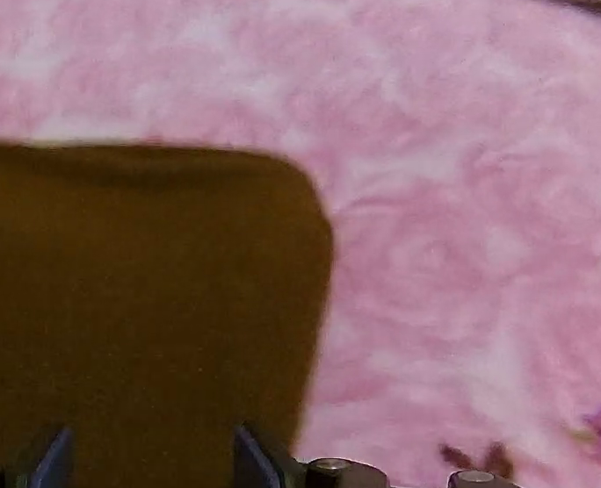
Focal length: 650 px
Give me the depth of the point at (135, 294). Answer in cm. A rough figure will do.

24 cm

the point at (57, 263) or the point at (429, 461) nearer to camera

the point at (429, 461)

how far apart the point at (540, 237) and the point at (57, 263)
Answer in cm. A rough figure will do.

24 cm

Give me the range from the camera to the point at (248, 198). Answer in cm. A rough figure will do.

30 cm

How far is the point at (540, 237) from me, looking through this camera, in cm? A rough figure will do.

33 cm

